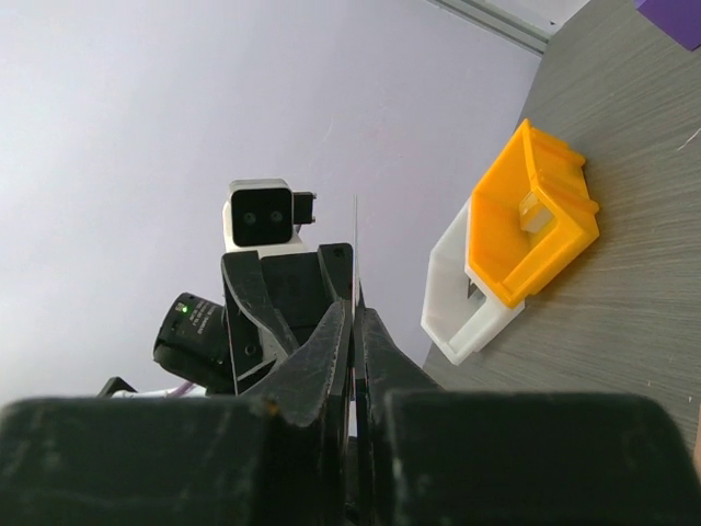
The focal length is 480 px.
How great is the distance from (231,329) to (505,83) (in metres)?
0.770

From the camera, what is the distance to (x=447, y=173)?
0.839m

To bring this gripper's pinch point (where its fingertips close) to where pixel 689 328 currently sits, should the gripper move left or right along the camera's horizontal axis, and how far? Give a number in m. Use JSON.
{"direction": "right", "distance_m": 0.221}

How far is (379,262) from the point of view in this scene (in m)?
0.822

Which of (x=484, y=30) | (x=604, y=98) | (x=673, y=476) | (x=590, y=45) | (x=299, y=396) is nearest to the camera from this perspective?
(x=673, y=476)

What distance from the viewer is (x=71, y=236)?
765mm

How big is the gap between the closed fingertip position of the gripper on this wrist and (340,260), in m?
0.152

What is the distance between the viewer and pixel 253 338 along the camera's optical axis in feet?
0.897

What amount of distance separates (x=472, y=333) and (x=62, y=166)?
0.684m

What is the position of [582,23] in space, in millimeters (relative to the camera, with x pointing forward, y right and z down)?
(699, 348, -360)

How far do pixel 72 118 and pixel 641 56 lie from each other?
2.642 ft

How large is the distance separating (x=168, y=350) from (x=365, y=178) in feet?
1.780

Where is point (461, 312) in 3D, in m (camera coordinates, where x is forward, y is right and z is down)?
(0.619, 0.146, 0.065)

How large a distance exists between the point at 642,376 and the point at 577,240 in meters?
0.140

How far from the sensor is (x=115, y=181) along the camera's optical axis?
77.5 cm

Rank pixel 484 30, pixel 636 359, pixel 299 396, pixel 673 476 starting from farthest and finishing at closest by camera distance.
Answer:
pixel 484 30 > pixel 636 359 > pixel 299 396 > pixel 673 476

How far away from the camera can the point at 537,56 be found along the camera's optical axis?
863mm

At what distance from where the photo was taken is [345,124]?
32.36 inches

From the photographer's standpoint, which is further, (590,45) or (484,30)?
(484,30)

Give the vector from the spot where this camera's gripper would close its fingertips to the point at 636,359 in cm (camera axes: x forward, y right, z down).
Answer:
(18.4, 20.6, 5.2)

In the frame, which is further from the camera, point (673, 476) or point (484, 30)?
point (484, 30)

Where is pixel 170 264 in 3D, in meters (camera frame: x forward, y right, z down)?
(0.783, -0.295, 0.003)

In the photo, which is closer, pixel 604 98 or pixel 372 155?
pixel 604 98

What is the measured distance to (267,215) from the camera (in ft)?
1.062

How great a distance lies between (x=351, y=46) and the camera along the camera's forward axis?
0.825m

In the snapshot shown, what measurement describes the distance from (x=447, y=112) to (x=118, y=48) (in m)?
0.561

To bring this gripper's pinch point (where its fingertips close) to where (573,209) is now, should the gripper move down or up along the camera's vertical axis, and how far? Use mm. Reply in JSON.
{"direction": "up", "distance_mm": 67}
